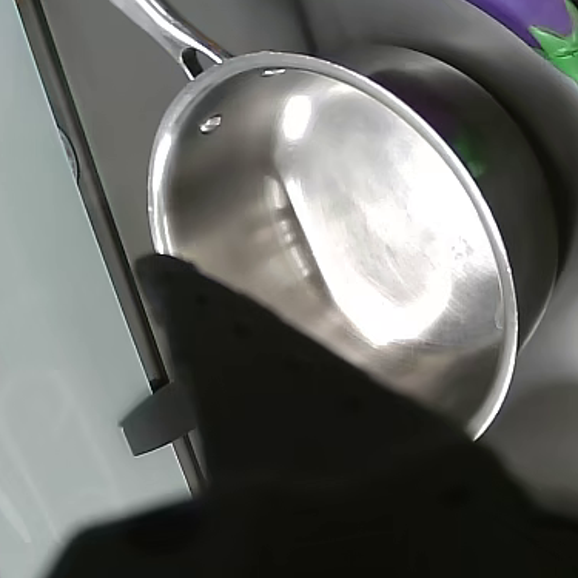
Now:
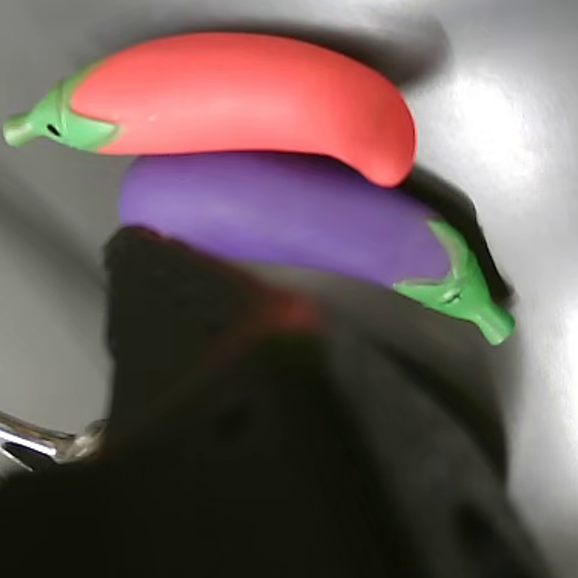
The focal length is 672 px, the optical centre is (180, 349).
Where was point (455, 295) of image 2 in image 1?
[569, 52]
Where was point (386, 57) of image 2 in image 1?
out of view
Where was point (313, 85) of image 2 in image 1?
out of view
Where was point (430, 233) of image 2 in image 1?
[562, 4]
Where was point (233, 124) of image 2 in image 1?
out of view
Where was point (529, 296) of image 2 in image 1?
out of view
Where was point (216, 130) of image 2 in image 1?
out of view
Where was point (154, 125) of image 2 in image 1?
out of view
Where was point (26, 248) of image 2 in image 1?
out of view
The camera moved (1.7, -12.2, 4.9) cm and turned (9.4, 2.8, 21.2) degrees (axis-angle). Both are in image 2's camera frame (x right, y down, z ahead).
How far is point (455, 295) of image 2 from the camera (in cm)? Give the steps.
Match in image 1: (569, 52)
Lens distortion: too large to triangulate
Depth by eye ≈ 19.5 cm
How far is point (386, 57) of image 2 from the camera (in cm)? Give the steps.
Match in image 1: out of view, so can't triangulate
Depth by eye ≈ 18.0 cm
